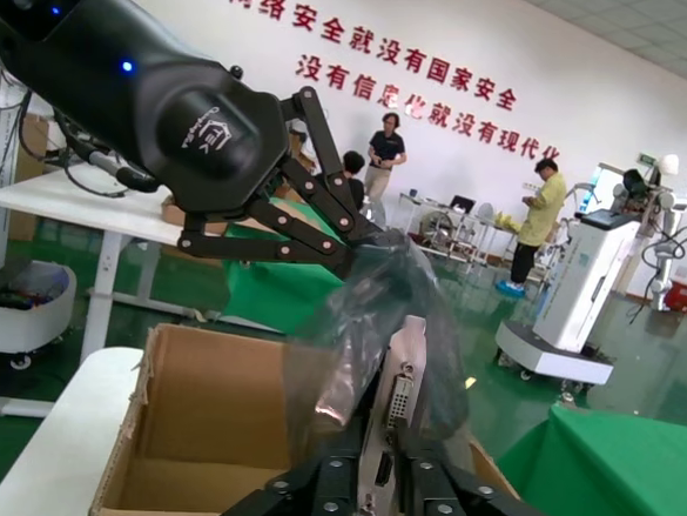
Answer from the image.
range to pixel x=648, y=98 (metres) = 6.47
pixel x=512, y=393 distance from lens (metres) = 2.83
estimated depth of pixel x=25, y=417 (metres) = 1.43
